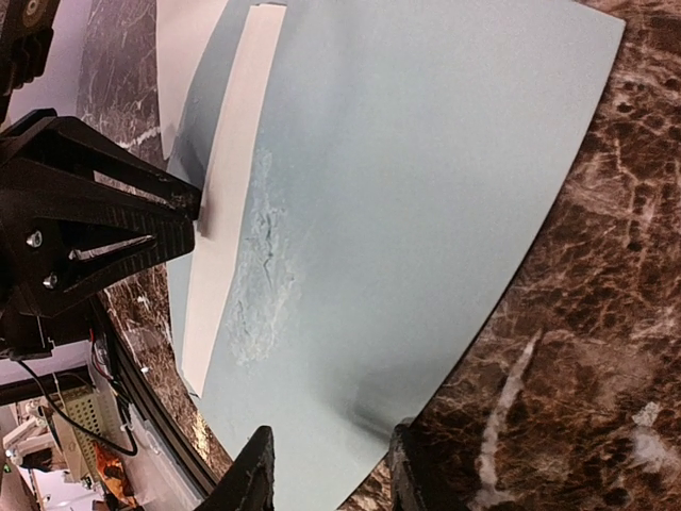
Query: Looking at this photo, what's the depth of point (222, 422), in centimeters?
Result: ~16.9 centimeters
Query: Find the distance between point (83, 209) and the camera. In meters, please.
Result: ~0.106 meters
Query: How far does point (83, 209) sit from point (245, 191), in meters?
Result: ~0.059 meters
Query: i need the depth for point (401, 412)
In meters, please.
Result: ~0.092 meters
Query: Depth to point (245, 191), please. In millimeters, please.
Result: ~124 millimeters
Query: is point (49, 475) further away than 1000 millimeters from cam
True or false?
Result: true
